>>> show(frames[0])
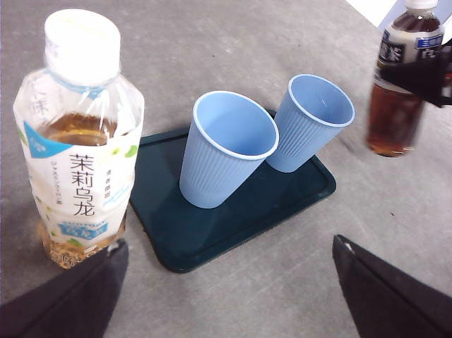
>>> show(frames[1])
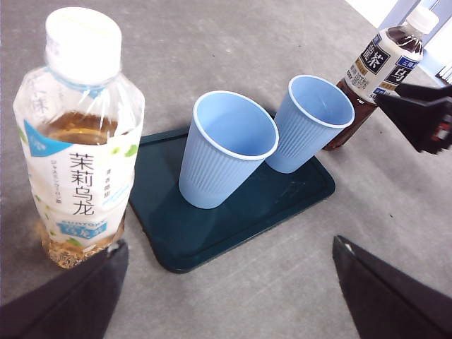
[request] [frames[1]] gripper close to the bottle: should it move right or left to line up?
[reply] Left
